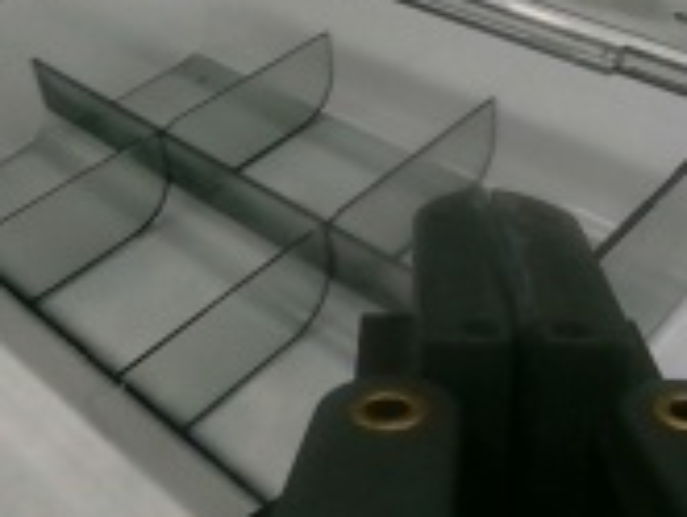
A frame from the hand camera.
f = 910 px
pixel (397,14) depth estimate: 0.23 m.
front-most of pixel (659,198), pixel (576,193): Pixel (659,198).
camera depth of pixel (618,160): 0.20 m.
